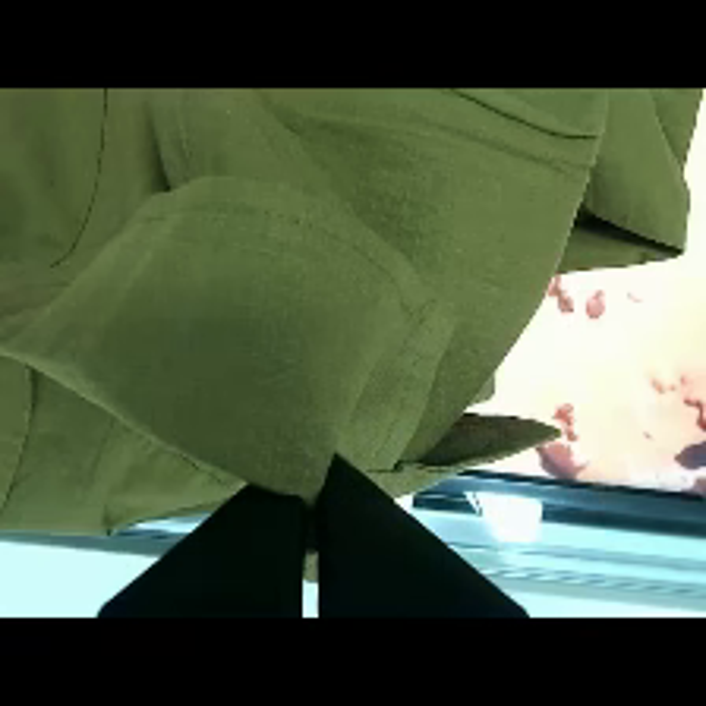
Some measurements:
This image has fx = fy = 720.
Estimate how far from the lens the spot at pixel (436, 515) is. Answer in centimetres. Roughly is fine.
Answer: 43 cm
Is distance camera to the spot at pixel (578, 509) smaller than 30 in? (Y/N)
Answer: Y
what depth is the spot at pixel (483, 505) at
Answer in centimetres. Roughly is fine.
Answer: 42 cm
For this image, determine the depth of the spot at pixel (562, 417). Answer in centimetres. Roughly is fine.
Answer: 40 cm
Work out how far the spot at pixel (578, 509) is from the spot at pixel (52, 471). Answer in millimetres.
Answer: 297 mm
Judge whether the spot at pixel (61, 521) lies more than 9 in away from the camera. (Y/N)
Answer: Y
